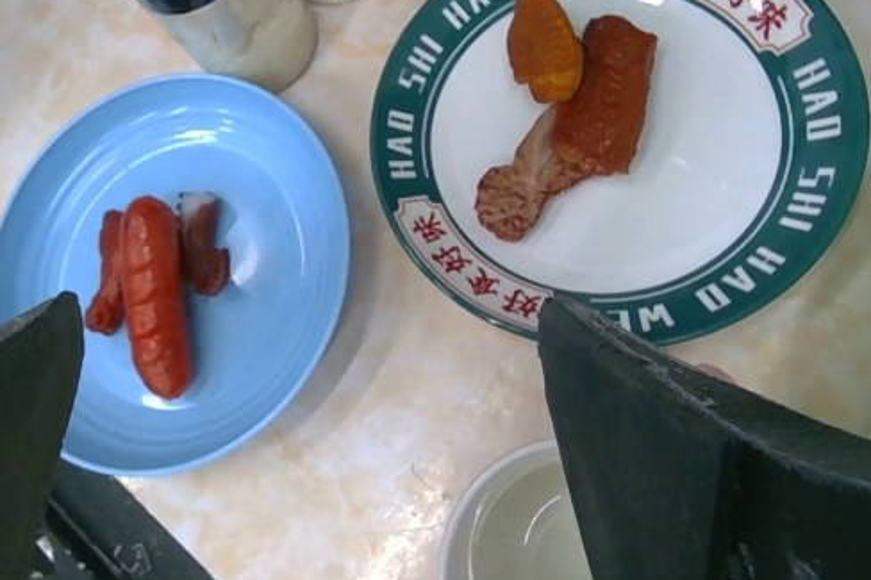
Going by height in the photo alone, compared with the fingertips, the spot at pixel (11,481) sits lower.
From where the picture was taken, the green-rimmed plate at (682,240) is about 0.32 meters away.
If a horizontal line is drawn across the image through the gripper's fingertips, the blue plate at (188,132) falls above it.
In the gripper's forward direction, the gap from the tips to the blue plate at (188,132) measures 0.22 meters.
